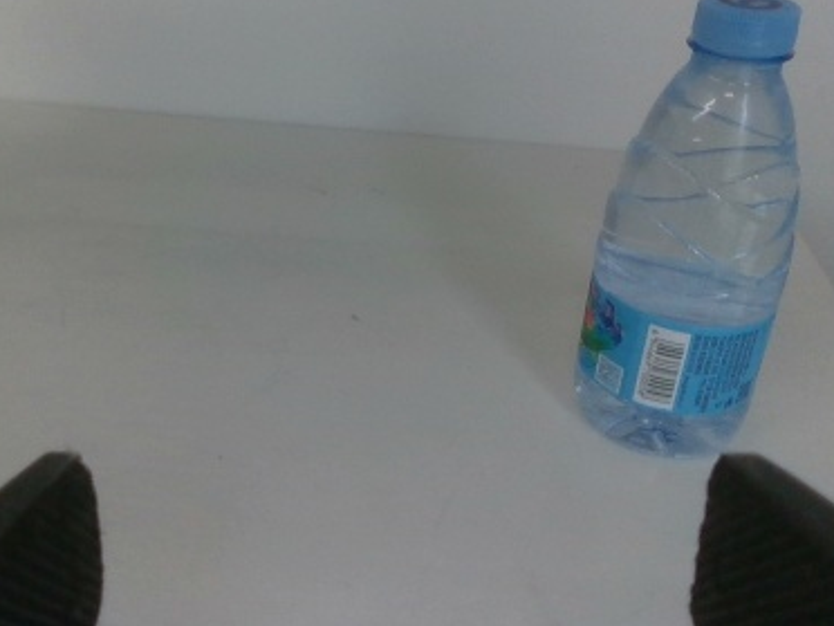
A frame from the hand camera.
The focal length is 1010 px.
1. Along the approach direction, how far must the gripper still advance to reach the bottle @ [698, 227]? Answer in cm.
Close to 22.5 cm.
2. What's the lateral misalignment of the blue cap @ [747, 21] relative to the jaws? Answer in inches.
From here, 4.5 in to the right.
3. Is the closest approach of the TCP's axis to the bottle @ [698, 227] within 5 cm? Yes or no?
No.
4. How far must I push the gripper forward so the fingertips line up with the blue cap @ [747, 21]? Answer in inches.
Estimated 8.6 in.
